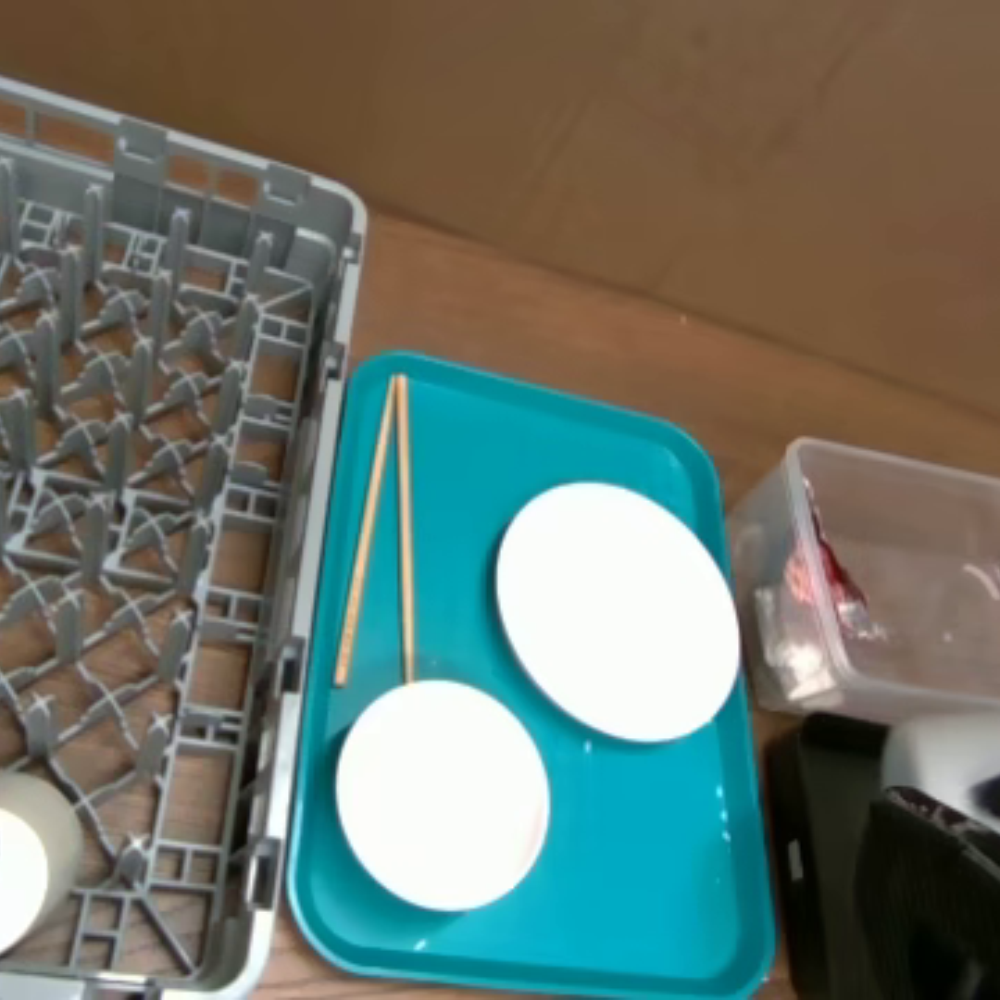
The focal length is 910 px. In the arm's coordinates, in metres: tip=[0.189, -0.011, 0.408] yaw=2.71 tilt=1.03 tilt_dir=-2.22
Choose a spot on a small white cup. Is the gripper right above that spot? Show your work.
Small white cup: at (15, 862)
Spot straight below the gripper: (119, 981)
Error right in the image: about -0.053 m
Error up in the image: about 0.035 m
Image right, in the arm's axes = (cos(yaw), sin(yaw)) = (cos(2.71), sin(2.71)) = (-0.908, 0.418)
Image up, in the arm's axes = (-sin(yaw), cos(yaw)) = (-0.418, -0.908)
Move = error right * image right + error up * image up = -0.053 * (-0.908, 0.418) + 0.035 * (-0.418, -0.908) = (0.033, -0.054) m
New position = tip + move = (0.189, -0.011) + (0.033, -0.054) = (0.222, -0.065) m
Length of the move = sqrt(0.033^2 + (-0.054)^2) = 0.063 m
Lined up (within 0.02 m)? 0.063 >= 0.02, so no
